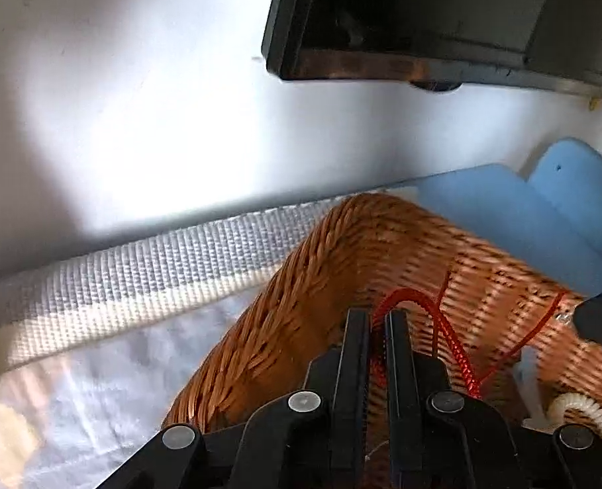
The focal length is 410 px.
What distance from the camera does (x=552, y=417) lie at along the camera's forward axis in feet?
0.608

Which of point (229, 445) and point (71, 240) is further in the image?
point (71, 240)

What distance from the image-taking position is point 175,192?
24.1 cm

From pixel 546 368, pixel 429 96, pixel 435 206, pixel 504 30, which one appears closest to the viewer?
pixel 504 30

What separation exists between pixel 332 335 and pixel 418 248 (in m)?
0.067

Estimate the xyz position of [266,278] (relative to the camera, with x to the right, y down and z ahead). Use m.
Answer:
(-0.021, 0.020, 0.242)

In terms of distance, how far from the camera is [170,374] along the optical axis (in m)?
0.192

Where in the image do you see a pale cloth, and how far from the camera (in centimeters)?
[58, 423], 16.1 centimeters

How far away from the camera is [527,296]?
0.203 meters

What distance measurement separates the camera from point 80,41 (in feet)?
0.484

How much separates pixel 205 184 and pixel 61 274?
10.5 cm

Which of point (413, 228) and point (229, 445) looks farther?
point (413, 228)

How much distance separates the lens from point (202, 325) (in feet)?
0.702

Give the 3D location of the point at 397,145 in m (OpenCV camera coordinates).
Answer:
(0.075, -0.078, 0.308)

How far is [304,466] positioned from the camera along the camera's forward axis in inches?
2.75

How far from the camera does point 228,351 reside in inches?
5.75

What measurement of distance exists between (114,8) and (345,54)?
0.119 metres

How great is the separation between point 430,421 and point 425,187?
0.297m
